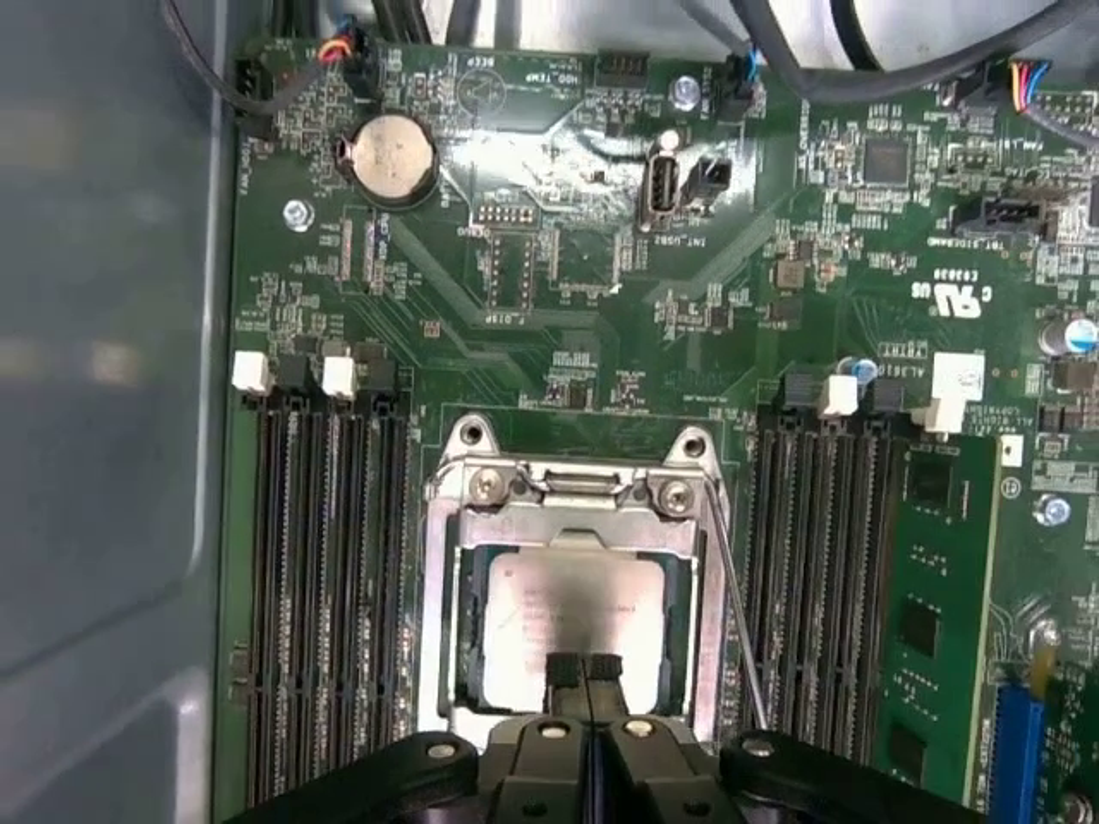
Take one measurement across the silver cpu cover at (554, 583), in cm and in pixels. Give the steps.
Physical span ≈ 7.5 cm
Opposite edges: (424, 578), (724, 591)
Span in pixels = √((724 − 424)² + (591 − 578)²) = 300 px
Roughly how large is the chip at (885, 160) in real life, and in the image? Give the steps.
Physical span ≈ 1.2 cm
Opposite edges: (885, 138), (885, 184)
Span in pixels = 184 − 138 = 46 px
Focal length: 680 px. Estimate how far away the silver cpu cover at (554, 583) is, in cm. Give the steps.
Distance from the camera = focal length × physical span ÷ span in pixels = 680 × 7.5 ÷ 300 = 17.0 cm
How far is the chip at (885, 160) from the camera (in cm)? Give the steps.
Distance from the camera = focal length × physical span ÷ span in pixels = 680 × 1.2 ÷ 46 = 17.7 cm
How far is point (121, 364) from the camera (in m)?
0.133
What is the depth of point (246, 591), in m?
0.171
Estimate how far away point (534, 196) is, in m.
0.170
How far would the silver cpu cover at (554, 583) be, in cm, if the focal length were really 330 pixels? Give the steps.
Distance from the camera = focal length × physical span ÷ span in pixels = 330 × 7.5 ÷ 300 = 8.2 cm
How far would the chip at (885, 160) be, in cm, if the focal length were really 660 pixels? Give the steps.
Distance from the camera = focal length × physical span ÷ span in pixels = 660 × 1.2 ÷ 46 = 17.2 cm
